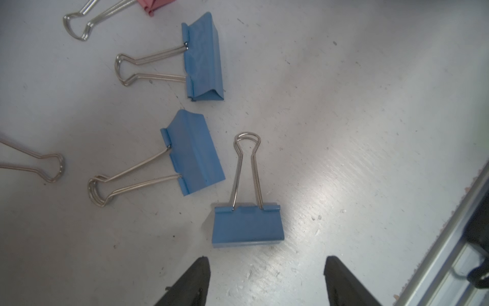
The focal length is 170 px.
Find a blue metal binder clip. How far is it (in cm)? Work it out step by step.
Location: (194, 157)
Opposite edges: (87, 187), (212, 141)
Span in the image = √((212 − 87)² + (187 − 141)²) = 133 px
Actual span ≈ 9.8 cm
Depth = focal length × actual span ÷ span in the image = 170 × 9.8 ÷ 133 = 12.5 cm
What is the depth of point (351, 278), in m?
0.069
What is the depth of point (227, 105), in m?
0.134
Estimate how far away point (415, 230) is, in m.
0.146
